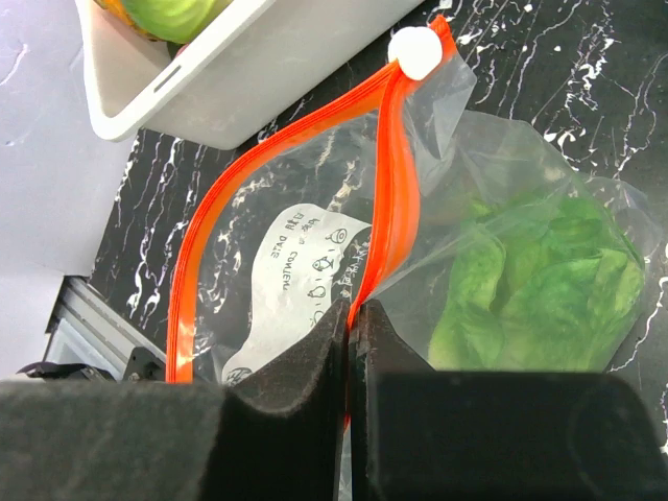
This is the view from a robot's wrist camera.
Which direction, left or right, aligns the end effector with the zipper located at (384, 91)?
right
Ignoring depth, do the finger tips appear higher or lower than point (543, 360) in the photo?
higher
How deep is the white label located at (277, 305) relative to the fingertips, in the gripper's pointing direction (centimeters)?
2.1 cm
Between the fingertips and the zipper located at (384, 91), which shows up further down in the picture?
the fingertips
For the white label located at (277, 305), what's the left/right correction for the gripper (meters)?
left 0.032 m
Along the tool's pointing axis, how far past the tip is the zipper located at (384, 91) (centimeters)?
5.5 cm
